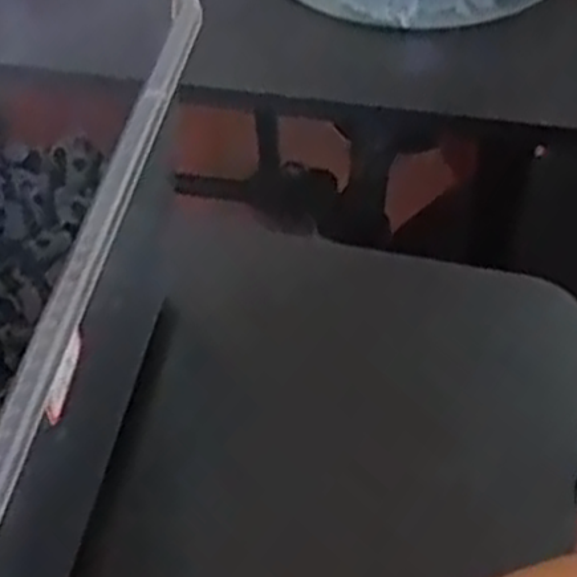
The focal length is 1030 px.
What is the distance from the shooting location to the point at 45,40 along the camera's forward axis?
2.350ft

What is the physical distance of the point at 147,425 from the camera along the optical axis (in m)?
0.432

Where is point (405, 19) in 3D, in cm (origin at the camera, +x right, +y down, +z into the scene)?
(6.9, -15.8, 60.1)

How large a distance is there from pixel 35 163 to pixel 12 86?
0.210 meters

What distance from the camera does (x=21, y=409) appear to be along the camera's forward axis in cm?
25.1

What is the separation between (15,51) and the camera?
724mm

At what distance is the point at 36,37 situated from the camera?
0.717 m

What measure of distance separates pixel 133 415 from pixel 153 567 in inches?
2.46

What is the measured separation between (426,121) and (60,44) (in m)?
0.290

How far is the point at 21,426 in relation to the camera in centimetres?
24.8

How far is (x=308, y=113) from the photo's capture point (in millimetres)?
565

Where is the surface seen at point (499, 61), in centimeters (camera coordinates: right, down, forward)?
(11.5, -12.3, 55.6)

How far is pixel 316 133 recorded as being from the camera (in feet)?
1.865

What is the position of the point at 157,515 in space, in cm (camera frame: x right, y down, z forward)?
(-5.5, 9.4, 43.1)

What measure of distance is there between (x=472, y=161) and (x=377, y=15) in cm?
10.7

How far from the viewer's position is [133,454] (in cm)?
43.0
